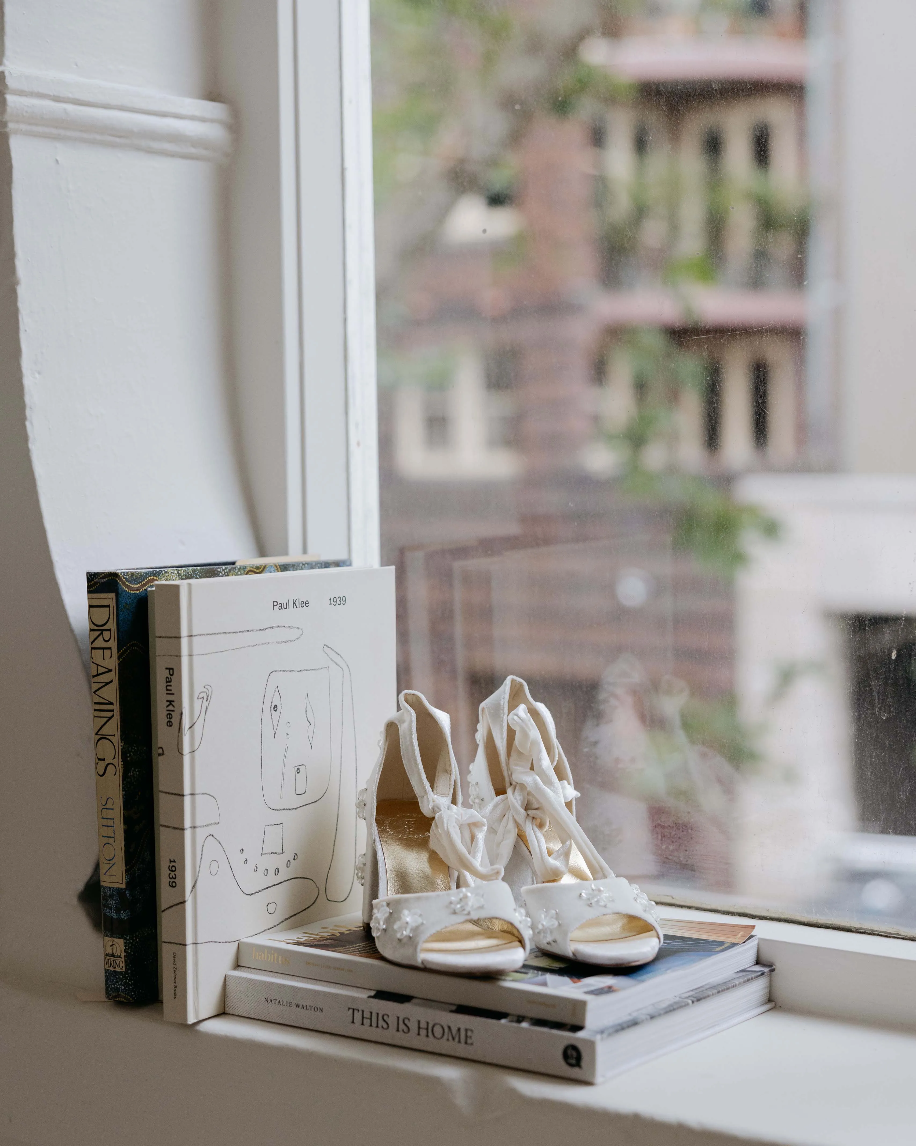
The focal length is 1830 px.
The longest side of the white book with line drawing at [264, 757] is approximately 10 in.
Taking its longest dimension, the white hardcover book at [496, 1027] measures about 11 in.
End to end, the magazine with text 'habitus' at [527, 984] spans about 11 in.
